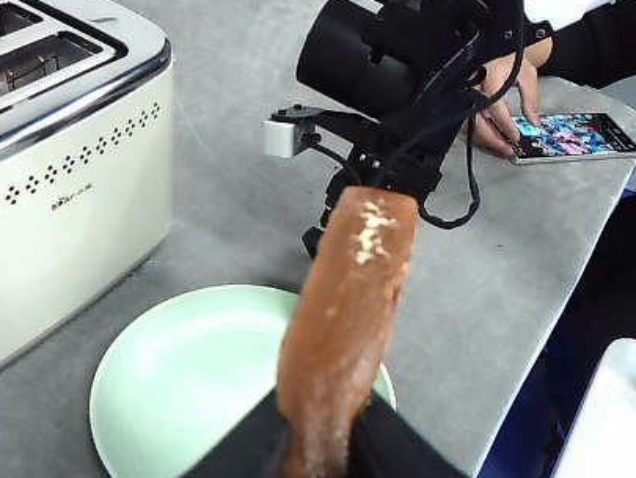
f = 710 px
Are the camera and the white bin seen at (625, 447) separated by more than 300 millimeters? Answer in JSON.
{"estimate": true}
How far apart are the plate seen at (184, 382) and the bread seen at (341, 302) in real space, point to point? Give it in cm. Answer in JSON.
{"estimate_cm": 39.9}
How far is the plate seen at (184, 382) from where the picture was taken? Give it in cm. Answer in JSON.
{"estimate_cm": 49.0}
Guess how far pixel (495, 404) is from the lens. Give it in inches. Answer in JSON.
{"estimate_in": 20.6}
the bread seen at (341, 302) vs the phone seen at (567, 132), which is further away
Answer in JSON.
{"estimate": "phone"}
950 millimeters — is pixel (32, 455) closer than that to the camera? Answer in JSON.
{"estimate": true}
